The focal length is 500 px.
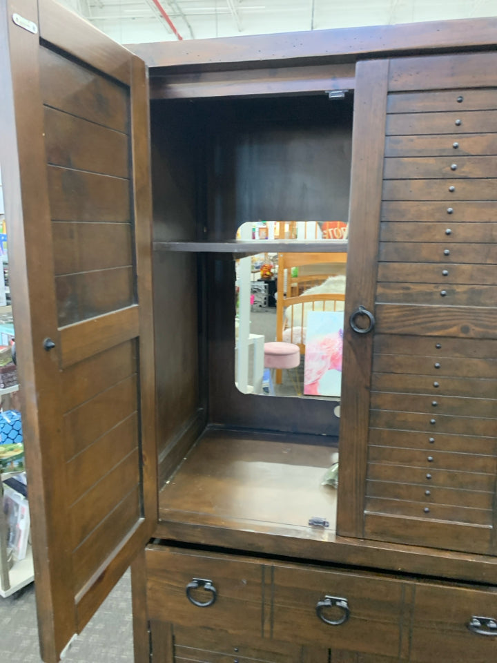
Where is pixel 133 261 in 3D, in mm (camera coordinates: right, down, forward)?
(-254, -155, 1102)

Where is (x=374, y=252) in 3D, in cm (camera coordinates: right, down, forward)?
(27, -17, 108)

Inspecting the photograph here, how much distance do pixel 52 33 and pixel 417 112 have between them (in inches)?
27.6

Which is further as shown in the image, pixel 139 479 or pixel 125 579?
pixel 125 579

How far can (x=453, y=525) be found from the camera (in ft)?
3.75

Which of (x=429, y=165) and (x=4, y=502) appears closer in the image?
(x=429, y=165)

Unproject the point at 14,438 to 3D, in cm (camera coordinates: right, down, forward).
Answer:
(-104, 48, 222)

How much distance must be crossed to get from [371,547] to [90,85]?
1.15m

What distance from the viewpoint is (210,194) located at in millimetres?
1686

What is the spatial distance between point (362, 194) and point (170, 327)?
722mm

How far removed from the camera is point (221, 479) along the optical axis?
149 cm

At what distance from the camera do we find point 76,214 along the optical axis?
0.89 meters

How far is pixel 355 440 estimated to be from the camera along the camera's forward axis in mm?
1156

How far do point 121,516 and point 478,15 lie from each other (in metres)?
3.58

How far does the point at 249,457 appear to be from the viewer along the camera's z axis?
1632 mm

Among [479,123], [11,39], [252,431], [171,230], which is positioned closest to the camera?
[11,39]

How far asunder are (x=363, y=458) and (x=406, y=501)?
14 centimetres

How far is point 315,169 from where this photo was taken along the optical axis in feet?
5.22

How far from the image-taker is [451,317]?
42.6 inches

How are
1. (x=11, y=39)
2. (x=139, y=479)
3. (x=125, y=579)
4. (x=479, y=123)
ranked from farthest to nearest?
(x=125, y=579)
(x=139, y=479)
(x=479, y=123)
(x=11, y=39)

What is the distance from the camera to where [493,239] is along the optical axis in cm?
104

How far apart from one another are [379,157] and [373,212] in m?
0.11

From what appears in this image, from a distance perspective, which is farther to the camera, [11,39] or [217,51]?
[217,51]
